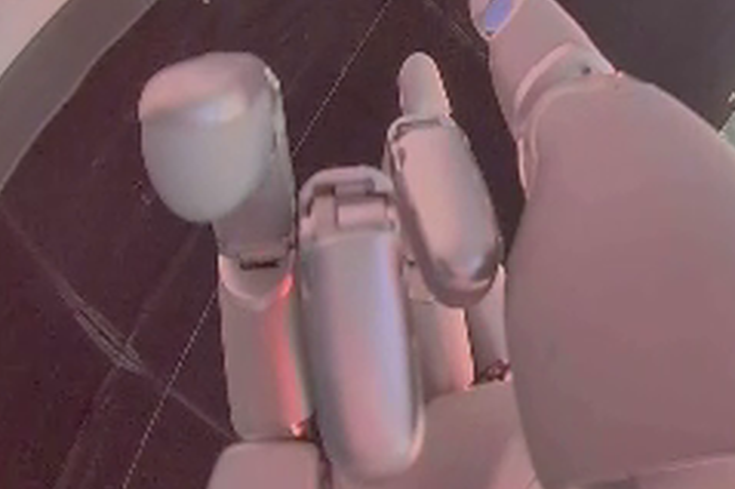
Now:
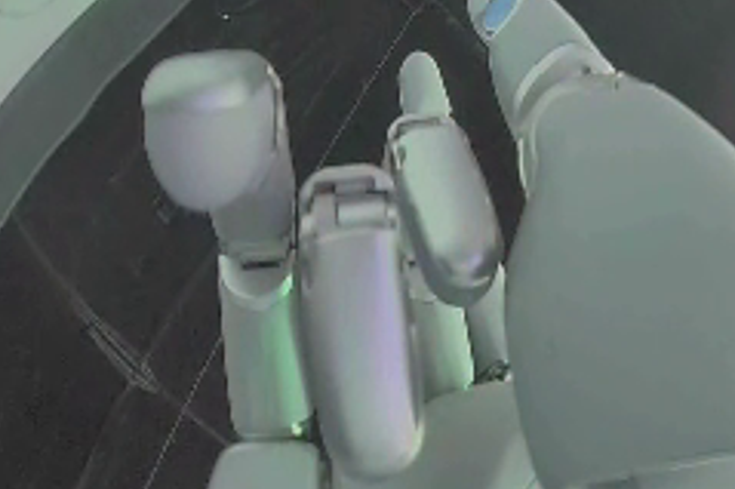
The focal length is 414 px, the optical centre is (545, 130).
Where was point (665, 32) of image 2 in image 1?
[641, 16]
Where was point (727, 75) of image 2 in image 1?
[702, 59]
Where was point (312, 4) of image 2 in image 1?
out of view
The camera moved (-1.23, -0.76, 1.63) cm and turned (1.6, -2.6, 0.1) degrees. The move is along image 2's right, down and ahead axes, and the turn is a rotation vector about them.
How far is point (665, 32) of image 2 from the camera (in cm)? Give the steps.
Match in image 1: (641, 16)
Lens distortion: too large to triangulate
Estimated depth ≈ 108.8 cm
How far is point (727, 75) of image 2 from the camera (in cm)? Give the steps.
Match in image 1: (702, 59)
Lens distortion: too large to triangulate
Estimated depth ≈ 113.5 cm
